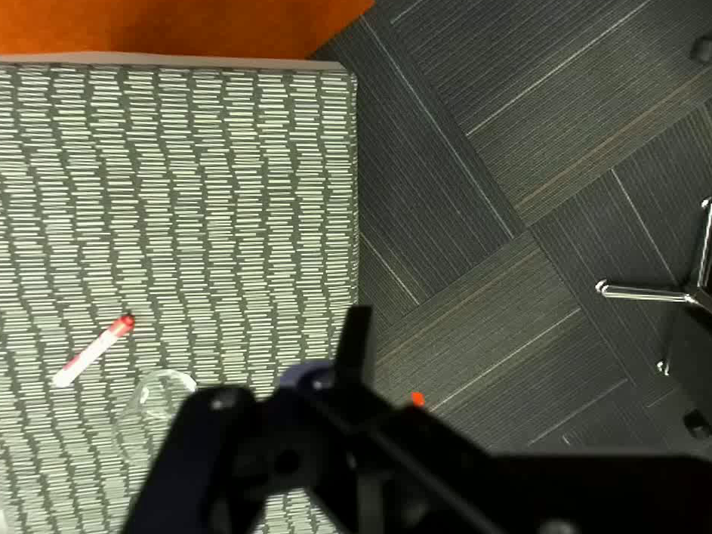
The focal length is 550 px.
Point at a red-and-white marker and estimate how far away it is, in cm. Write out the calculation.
Location: (122, 325)
Opposite edges: (54, 385), (132, 317)
Apparent span = sqrt((132 - 54)^2 + (385 - 317)^2) = 103 px
Actual span ≈ 13.0 cm
Distance = focal length * actual span / apparent span = 550 * 13.0 / 103 = 69.4 cm
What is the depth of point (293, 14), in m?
1.180
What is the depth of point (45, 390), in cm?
69.0
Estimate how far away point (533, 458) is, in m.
0.097
